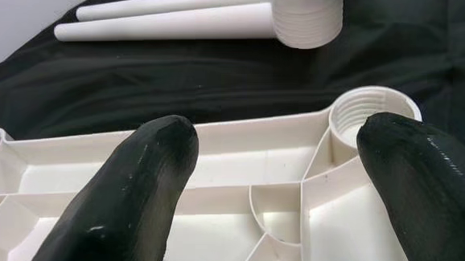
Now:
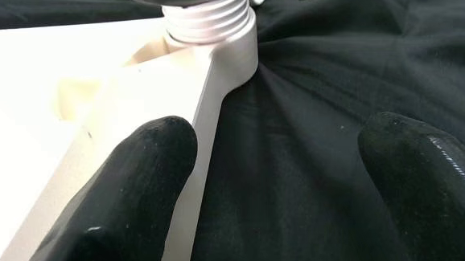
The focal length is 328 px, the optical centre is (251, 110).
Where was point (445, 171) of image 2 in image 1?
on the gripper
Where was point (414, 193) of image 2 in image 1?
on the gripper
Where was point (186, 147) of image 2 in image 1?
on the gripper
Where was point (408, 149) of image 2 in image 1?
on the gripper
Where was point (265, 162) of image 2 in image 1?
hidden
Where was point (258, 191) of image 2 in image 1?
hidden
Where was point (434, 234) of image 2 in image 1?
on the gripper
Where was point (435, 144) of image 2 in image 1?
on the gripper
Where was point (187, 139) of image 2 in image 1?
on the gripper
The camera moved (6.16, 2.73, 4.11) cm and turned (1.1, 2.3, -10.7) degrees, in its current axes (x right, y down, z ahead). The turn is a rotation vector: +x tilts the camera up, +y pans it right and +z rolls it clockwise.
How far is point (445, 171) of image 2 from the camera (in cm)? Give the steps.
In image 1: it moves with the camera, so can't triangulate
Depth by eye ≈ 6.5 cm
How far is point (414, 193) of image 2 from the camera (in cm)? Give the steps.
In image 1: it moves with the camera, so can't triangulate
Depth by eye ≈ 7.3 cm
